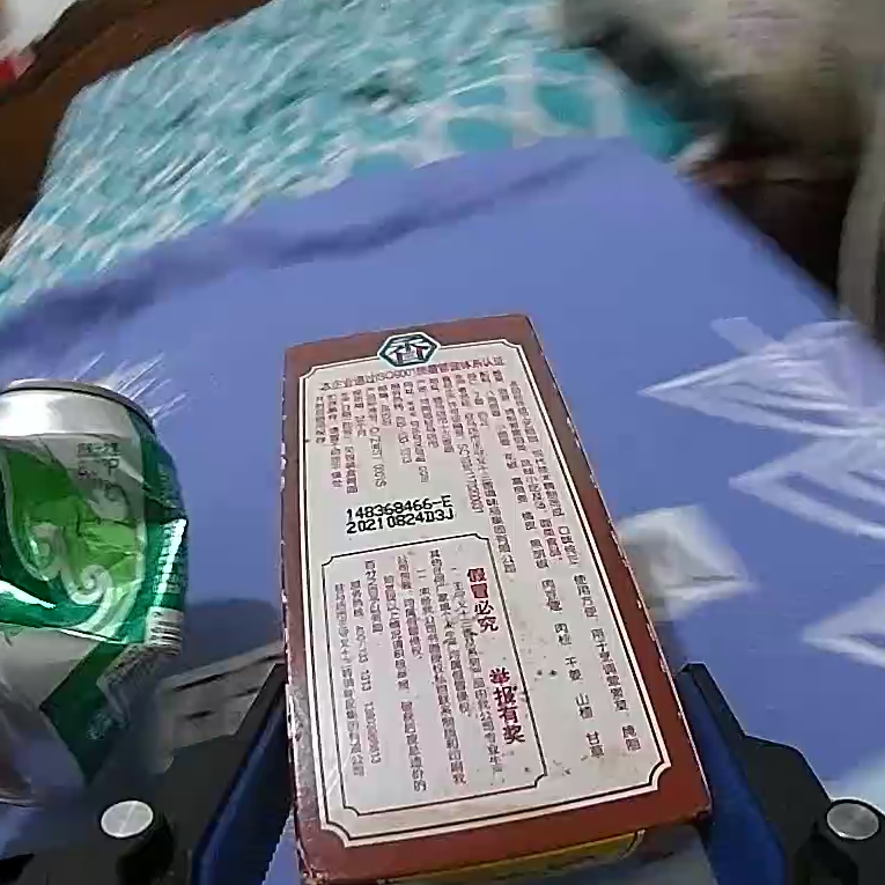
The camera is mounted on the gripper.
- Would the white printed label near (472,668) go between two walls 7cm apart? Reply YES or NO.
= YES.
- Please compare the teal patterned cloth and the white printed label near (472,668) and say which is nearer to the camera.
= white printed label
